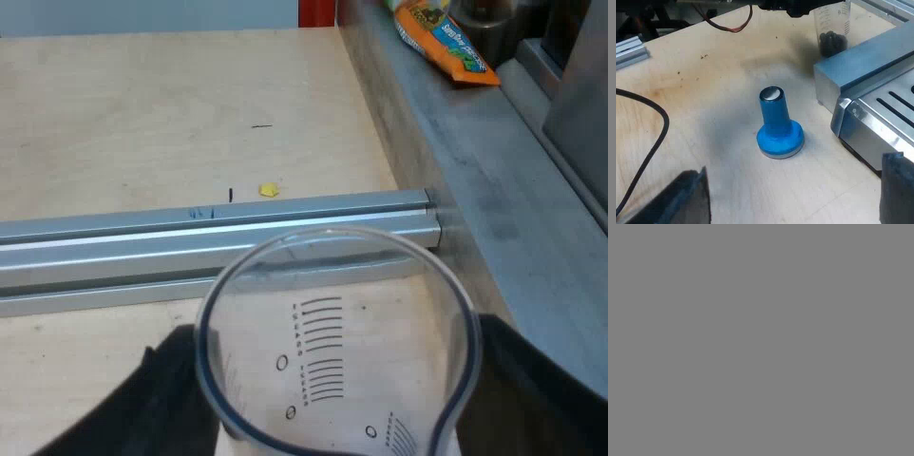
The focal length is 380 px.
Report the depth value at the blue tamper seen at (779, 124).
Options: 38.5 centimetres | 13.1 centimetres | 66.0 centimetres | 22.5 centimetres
38.5 centimetres
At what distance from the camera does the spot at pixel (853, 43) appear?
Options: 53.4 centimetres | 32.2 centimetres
53.4 centimetres
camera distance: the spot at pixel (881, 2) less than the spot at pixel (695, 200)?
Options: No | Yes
No
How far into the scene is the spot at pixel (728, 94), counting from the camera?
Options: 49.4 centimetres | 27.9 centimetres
49.4 centimetres
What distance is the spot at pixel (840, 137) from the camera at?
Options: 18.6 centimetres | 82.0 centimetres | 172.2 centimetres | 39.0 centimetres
39.0 centimetres
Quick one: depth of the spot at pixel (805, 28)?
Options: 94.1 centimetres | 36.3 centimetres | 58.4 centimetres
58.4 centimetres
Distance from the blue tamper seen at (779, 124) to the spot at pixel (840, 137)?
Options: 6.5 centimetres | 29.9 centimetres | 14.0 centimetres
6.5 centimetres
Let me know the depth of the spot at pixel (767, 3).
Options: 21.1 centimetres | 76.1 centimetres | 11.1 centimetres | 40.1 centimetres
40.1 centimetres
